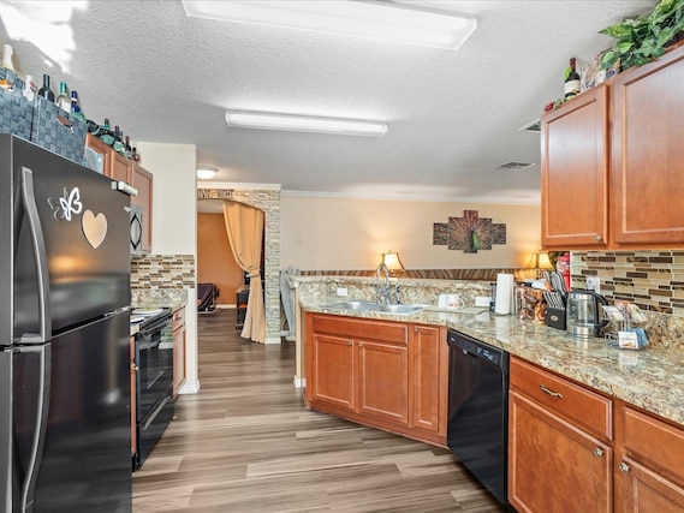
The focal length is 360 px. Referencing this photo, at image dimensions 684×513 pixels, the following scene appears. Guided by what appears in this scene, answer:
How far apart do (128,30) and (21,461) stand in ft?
6.08

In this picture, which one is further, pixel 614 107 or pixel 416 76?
pixel 416 76

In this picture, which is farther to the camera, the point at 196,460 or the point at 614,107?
the point at 196,460

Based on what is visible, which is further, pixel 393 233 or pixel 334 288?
pixel 393 233

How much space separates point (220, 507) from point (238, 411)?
1.23 meters

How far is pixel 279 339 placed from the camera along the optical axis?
562 cm

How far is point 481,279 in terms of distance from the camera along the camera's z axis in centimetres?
713

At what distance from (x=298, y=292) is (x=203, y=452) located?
1690mm

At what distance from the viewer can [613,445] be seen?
4.00 feet

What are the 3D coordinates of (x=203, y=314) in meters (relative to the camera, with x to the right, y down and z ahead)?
(-3.08, 1.29, 8.22)

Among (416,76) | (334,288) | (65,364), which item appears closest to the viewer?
(65,364)

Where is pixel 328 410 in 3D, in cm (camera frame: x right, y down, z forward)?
(-11, 130, 306)

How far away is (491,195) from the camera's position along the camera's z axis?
263 inches

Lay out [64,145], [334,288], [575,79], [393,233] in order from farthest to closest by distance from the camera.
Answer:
1. [393,233]
2. [334,288]
3. [575,79]
4. [64,145]

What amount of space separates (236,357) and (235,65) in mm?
3737

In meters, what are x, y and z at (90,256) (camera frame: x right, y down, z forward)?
(-0.85, 0.00, 1.26)

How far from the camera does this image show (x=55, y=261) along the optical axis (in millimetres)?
1059

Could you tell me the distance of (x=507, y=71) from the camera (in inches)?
83.0

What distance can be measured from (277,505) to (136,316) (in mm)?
1612

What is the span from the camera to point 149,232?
11.3 feet

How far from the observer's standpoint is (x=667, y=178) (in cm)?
132

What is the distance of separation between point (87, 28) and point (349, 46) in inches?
50.2

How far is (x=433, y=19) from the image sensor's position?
1617mm
